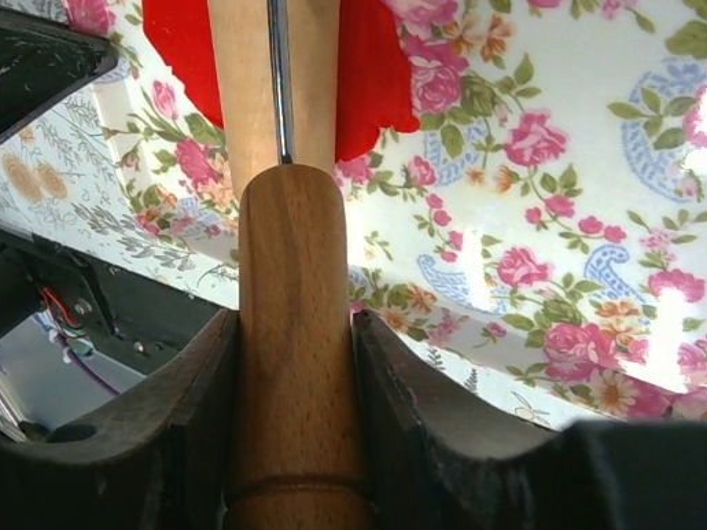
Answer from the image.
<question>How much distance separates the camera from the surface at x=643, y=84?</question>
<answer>17.0 cm.</answer>
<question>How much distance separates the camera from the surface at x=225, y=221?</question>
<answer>30.7 cm.</answer>
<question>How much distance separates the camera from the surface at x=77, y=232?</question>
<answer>40.8 cm.</answer>
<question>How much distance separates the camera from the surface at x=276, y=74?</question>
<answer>16.3 cm.</answer>
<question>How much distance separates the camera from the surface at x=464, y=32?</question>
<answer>18.5 cm.</answer>
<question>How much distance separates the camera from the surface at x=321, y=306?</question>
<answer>12.7 cm.</answer>
